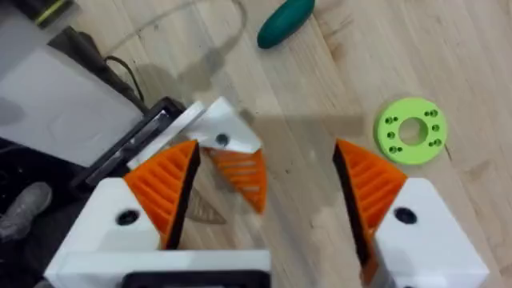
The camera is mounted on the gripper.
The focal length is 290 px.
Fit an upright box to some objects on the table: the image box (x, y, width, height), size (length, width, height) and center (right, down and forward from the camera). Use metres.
- lime green plastic ring: [374, 98, 73, 67]; [0.091, 0.086, 0.019]; [0.204, -0.017, 0.390] m

